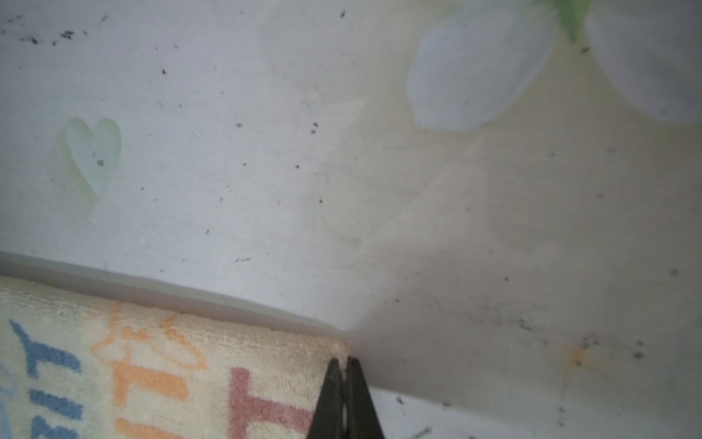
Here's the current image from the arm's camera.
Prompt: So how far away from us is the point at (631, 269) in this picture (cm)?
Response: About 7.3 cm from the camera.

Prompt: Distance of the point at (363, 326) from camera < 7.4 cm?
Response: nope

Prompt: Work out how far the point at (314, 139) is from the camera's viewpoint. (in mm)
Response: About 90 mm from the camera.

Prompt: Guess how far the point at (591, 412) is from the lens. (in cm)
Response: 8.1 cm from the camera.

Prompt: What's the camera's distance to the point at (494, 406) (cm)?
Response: That's 8.7 cm.

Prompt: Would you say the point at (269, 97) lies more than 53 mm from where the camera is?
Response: yep

